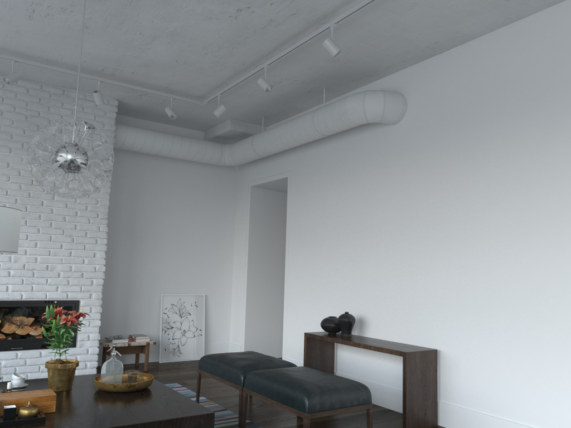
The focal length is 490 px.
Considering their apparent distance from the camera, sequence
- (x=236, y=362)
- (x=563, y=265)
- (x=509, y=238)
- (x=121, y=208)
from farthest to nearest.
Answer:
(x=121, y=208)
(x=236, y=362)
(x=509, y=238)
(x=563, y=265)

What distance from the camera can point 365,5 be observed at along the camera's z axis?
3.57 meters

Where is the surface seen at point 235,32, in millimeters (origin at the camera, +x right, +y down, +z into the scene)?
(-427, -1540, 4182)

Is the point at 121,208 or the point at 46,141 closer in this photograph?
the point at 46,141

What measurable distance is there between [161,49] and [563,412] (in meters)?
4.32

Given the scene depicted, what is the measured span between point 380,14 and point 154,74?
249 cm

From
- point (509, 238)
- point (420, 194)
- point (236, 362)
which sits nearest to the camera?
point (509, 238)

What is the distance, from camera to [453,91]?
169 inches

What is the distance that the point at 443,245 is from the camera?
13.9 ft

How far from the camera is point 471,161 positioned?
409 centimetres

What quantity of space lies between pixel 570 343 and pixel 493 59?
7.35ft

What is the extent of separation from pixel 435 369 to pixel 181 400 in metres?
2.15

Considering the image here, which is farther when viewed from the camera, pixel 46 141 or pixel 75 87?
pixel 75 87

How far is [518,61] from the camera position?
3.82 meters

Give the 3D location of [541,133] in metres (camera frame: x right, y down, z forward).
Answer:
(1.87, -0.59, 3.61)

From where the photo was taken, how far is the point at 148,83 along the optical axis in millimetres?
5394

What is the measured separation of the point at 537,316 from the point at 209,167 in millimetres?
4900

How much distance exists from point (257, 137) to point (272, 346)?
3014 mm

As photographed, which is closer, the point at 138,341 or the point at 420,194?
the point at 420,194

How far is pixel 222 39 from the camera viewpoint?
4331mm

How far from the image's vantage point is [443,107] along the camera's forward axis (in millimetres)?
4377

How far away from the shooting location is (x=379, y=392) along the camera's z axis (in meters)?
4.67

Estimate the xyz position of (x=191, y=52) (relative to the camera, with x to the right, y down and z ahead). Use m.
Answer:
(-0.87, -1.50, 4.60)
